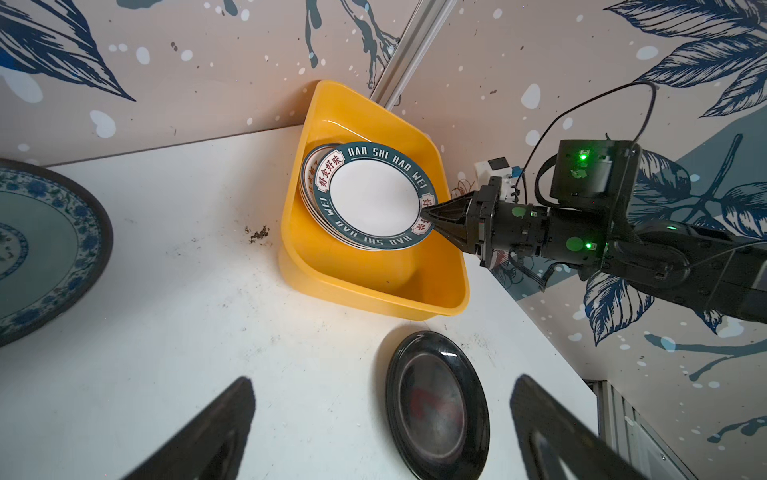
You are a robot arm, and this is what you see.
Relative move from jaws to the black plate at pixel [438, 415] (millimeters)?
right by 68 millimetres, down by 229 millimetres, forward by 129 millimetres
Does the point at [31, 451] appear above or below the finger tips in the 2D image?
below
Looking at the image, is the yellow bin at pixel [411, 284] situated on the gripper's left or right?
right
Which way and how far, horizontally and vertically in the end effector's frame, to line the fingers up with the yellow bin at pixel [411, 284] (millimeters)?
right by 49 millimetres, down by 155 millimetres
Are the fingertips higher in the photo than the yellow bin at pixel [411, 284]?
no
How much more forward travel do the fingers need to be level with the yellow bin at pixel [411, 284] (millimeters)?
267 millimetres
